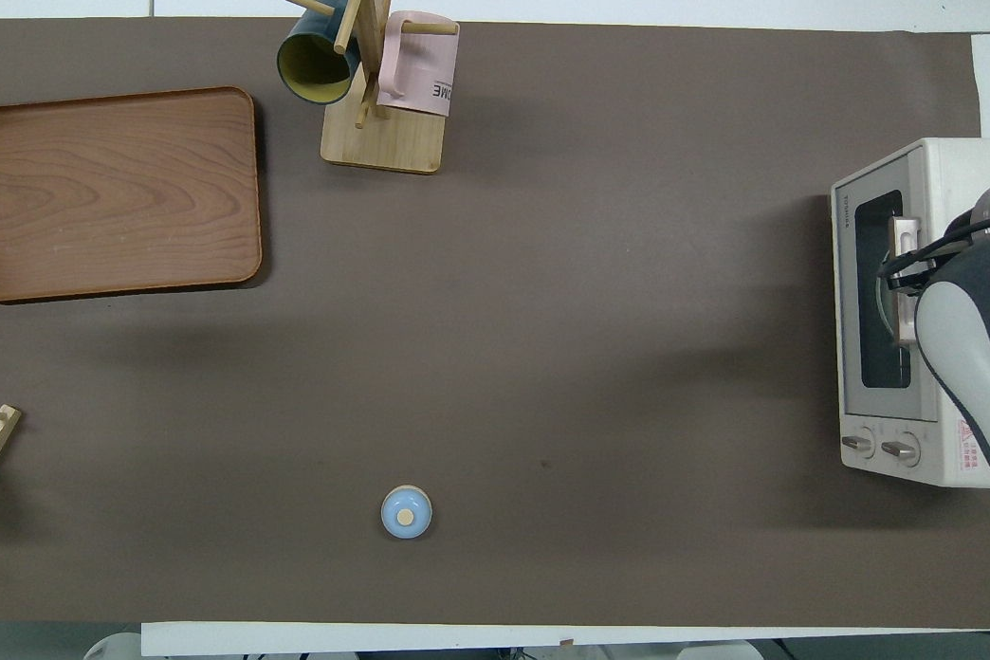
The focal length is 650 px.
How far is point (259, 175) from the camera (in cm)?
86.0
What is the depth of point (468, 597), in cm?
81.7
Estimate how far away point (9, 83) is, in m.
0.882
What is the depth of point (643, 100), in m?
0.882
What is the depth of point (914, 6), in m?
0.895
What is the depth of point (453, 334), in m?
0.850
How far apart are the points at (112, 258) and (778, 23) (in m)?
0.950
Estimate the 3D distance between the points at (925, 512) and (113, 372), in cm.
106.5
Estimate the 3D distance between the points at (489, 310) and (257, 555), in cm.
43.1
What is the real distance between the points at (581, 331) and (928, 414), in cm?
37.2
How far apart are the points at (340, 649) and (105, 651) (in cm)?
34.2
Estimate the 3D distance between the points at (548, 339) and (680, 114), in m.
0.356
